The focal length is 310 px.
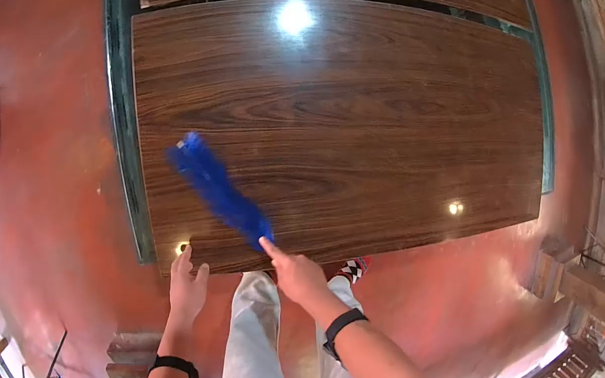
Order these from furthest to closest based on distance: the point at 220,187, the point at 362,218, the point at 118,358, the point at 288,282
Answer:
the point at 118,358
the point at 362,218
the point at 220,187
the point at 288,282

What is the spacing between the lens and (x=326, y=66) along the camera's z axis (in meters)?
0.618

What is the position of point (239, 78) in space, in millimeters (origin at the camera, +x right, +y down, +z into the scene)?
(-118, -222, 580)

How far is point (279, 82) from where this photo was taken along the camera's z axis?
60.2cm

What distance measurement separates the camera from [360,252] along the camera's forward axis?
718 millimetres

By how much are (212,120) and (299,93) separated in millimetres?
182

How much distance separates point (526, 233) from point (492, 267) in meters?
0.352

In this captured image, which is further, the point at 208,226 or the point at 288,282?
the point at 208,226

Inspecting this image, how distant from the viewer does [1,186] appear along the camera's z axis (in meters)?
0.799

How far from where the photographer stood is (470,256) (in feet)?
4.052

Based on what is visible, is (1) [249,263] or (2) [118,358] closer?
(1) [249,263]

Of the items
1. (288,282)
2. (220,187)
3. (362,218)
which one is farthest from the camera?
(362,218)

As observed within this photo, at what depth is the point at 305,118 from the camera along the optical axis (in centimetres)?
61.9

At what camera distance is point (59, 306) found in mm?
923

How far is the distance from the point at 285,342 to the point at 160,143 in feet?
3.105

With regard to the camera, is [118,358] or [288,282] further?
[118,358]

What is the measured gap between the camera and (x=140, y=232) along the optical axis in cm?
95.2

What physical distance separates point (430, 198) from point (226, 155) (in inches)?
18.80

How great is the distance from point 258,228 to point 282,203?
0.233 ft

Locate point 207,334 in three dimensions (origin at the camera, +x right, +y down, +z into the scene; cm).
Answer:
(-37.4, 60.1, 112.9)

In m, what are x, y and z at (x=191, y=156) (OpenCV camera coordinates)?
(-0.215, -0.066, 0.577)

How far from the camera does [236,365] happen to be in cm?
60.1

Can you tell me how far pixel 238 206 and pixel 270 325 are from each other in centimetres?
41.2
